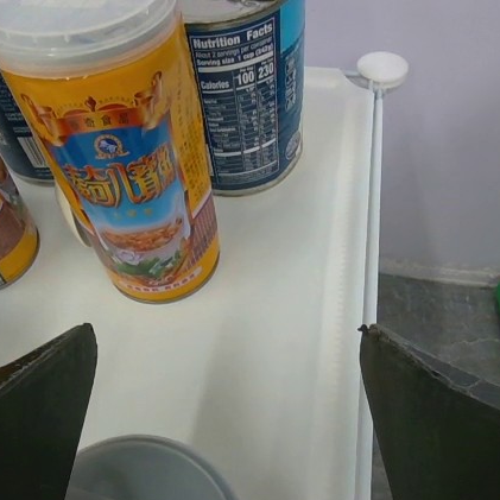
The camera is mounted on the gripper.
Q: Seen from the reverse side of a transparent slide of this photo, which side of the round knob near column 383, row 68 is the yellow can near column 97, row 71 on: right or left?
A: right
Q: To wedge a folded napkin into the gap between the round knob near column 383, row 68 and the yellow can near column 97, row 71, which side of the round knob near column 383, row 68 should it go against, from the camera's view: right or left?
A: left
